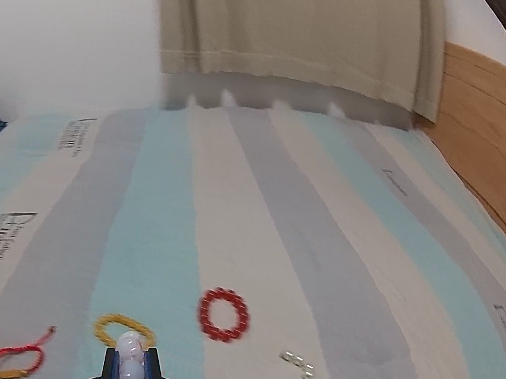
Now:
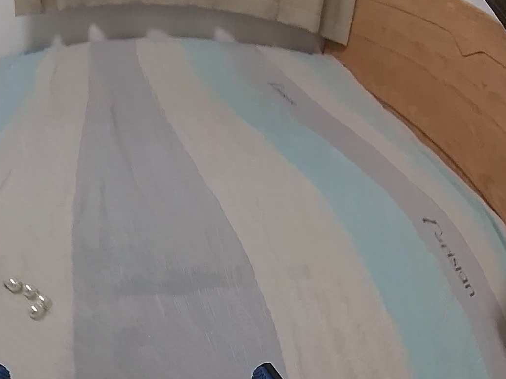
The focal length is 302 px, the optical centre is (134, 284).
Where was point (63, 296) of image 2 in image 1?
[320, 365]
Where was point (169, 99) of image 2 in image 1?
[323, 191]
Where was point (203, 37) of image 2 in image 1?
[319, 112]
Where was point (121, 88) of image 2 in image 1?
[280, 171]
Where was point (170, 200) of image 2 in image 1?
[360, 297]
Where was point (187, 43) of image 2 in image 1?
[310, 119]
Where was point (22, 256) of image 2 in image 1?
[284, 333]
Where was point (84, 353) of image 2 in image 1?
out of view
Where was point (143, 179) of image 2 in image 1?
[339, 277]
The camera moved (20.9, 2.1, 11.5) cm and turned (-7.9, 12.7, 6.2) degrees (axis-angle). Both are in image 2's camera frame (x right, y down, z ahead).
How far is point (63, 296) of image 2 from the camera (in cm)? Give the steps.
Same point in image 1: (320, 365)
Lens distortion: too large to triangulate
Estimated depth ≈ 23.2 cm
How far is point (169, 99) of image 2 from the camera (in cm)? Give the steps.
Same point in image 1: (323, 191)
Lens distortion: too large to triangulate
Estimated depth ≈ 50.7 cm
